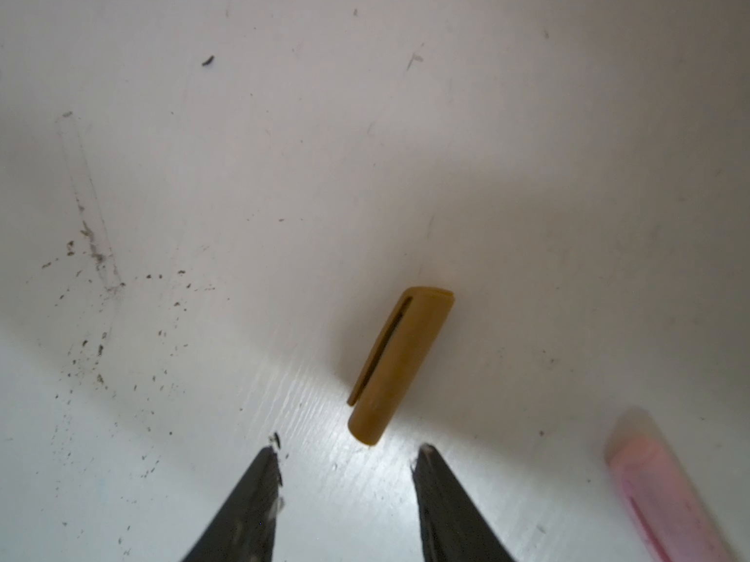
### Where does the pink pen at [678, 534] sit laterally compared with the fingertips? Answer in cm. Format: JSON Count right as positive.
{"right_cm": 9.7}

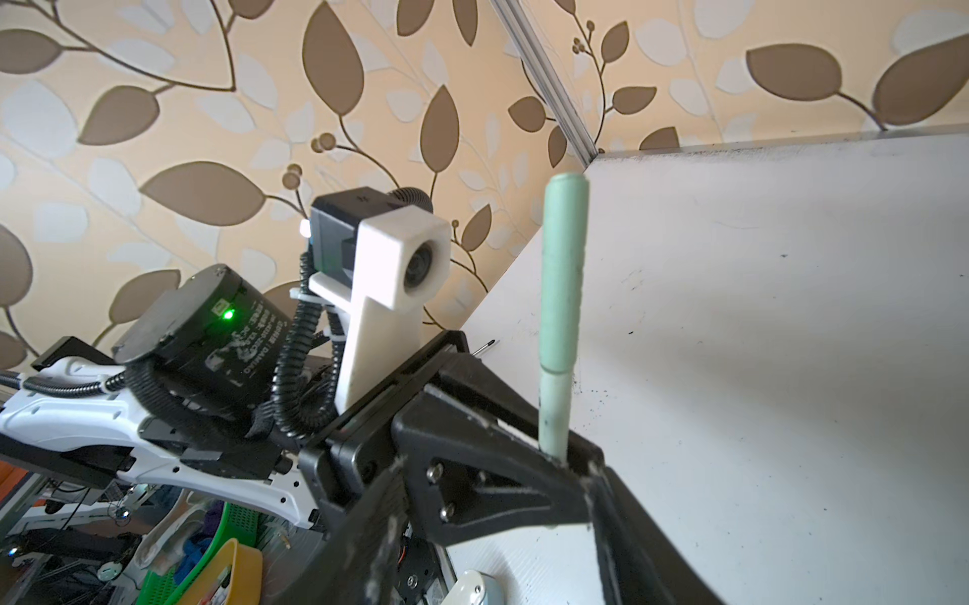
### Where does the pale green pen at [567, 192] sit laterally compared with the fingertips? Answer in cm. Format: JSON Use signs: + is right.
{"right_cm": 2.0}

